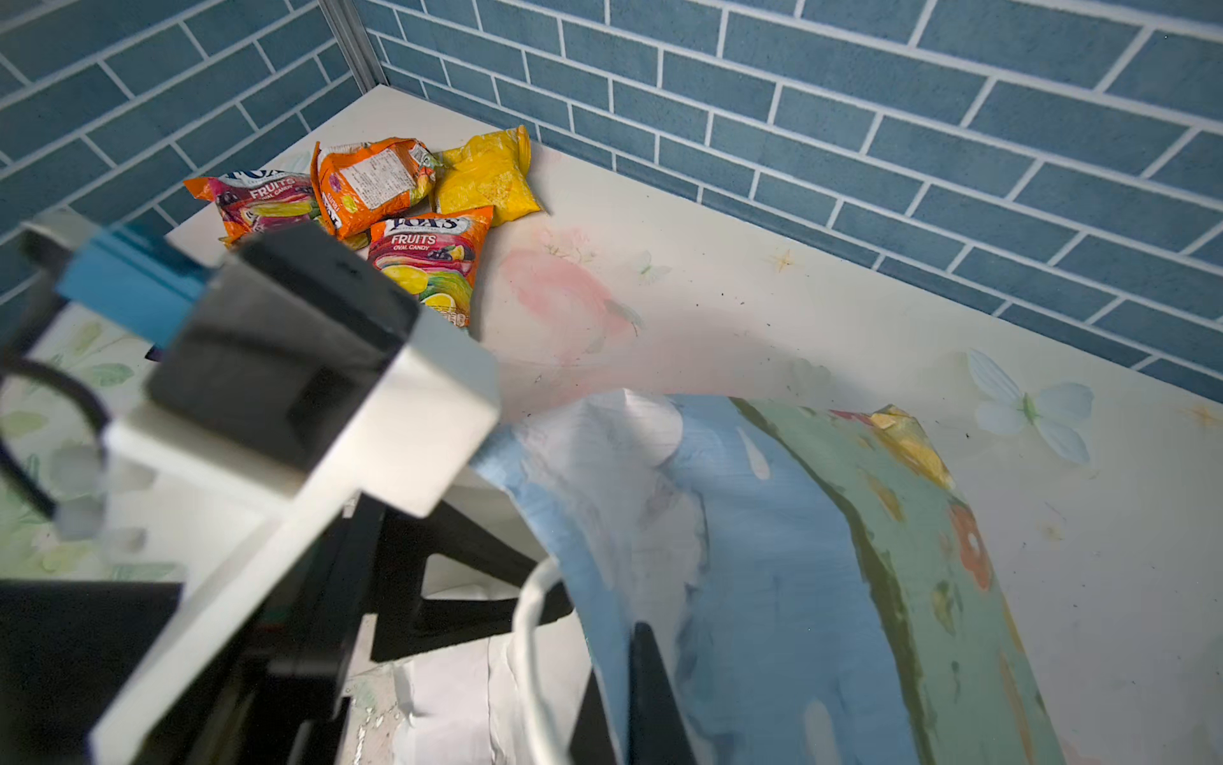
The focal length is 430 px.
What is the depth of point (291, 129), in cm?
60.9
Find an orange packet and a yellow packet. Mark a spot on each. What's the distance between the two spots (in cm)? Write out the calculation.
Orange packet: at (371, 179), depth ≈ 45.3 cm
Yellow packet: at (481, 176), depth ≈ 48.5 cm
Offset in the image plane ≈ 10.7 cm
Depth offset = 48.5 - 45.3 = 3.2 cm
Distance = √(offset in the image plane² + depth offset²) = √(10.7² + 3.2²) = 11.2 cm
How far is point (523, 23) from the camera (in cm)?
48.3
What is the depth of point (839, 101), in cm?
38.3
